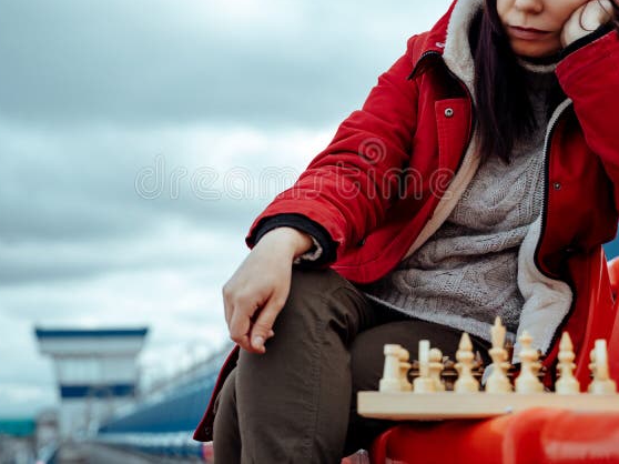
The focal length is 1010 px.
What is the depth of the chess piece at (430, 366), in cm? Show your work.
Edge pixels: (427, 340), (429, 392)
True span ≈ 7.9 cm
Apparent span = √((429 − 427)² + (392 − 340)²) = 52 px
Depth = focal length × true span / apparent span = 1010 × 7.9 / 52 = 153.4 cm
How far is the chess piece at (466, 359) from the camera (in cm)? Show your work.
Edge pixels: (466, 334), (466, 393)
True span ≈ 8.7 cm
Apparent span = 393 − 334 = 59 px
Depth = focal length × true span / apparent span = 1010 × 8.7 / 59 = 148.9 cm
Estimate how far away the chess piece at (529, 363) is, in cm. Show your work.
Edge pixels: (527, 333), (527, 394)
True span ≈ 8.7 cm
Apparent span = 394 − 333 = 61 px
Depth = focal length × true span / apparent span = 1010 × 8.7 / 61 = 144.0 cm
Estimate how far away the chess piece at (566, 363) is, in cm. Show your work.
Edge pixels: (567, 332), (567, 395)
True span ≈ 8.9 cm
Apparent span = 395 − 332 = 63 px
Depth = focal length × true span / apparent span = 1010 × 8.9 / 63 = 142.7 cm
